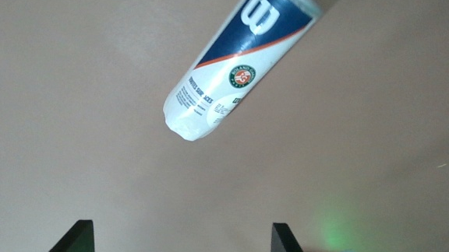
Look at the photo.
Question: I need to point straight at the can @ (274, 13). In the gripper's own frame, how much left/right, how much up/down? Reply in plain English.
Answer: Aligning the claw with the can @ (274, 13) in the tool frame takes 79 millimeters to the right and 157 millimeters up.

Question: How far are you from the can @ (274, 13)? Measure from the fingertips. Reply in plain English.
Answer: Straight-line range from the fingertips to the can: 221 millimeters.

